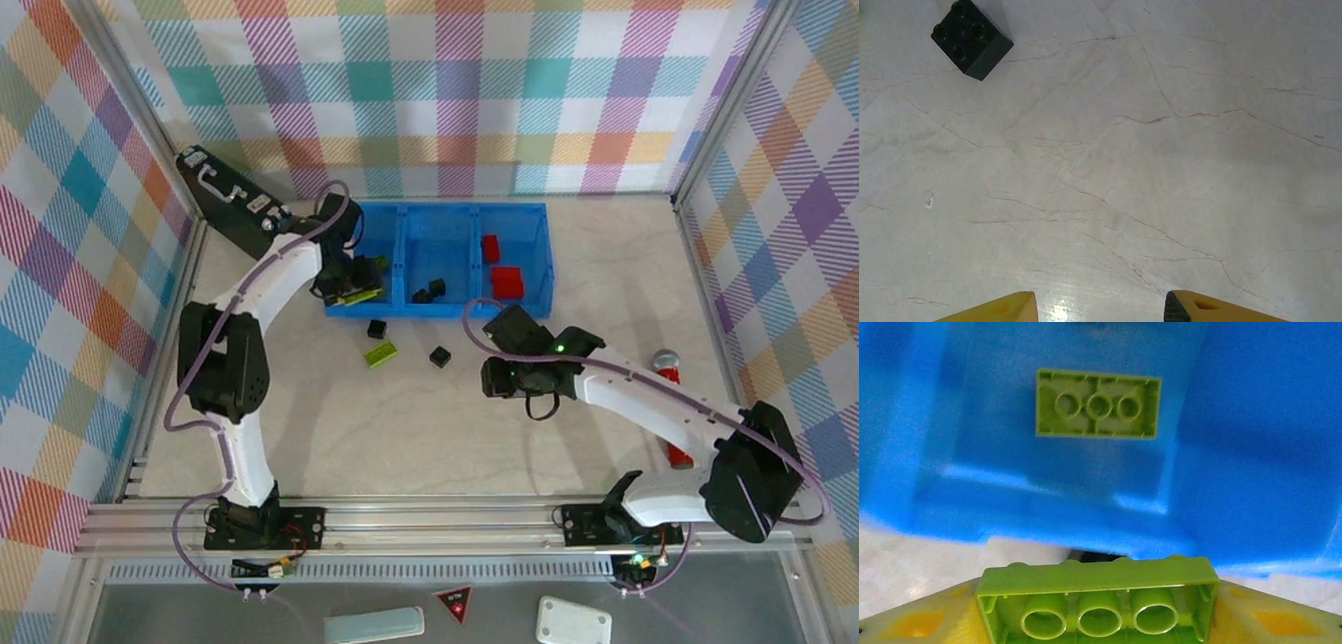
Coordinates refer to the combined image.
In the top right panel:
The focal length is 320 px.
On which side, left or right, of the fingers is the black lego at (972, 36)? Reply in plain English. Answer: With the gripper as reference, the black lego at (972, 36) sits to the left.
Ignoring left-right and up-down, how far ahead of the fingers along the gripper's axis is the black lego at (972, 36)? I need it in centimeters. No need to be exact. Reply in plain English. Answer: The approach-axis offset between the TCP and the black lego at (972, 36) is 13 centimeters.
